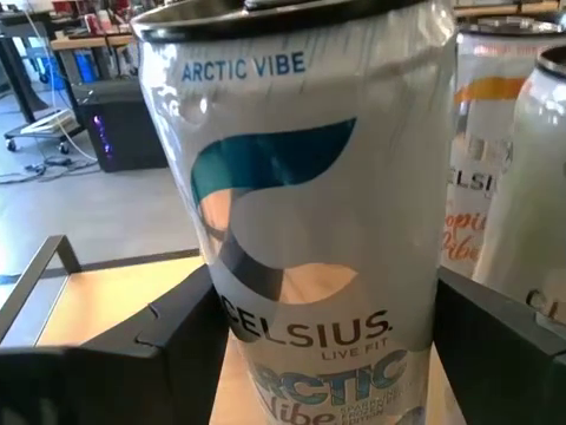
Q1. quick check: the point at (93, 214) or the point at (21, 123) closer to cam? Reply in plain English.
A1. Looks like the point at (93, 214).

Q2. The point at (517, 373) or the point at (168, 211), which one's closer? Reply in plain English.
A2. The point at (517, 373) is closest.

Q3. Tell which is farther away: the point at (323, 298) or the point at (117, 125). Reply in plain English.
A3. the point at (117, 125)

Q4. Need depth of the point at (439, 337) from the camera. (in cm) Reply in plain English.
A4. Roughly 9 cm.

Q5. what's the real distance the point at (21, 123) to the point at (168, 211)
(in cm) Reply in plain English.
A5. Best guess: 253 cm.

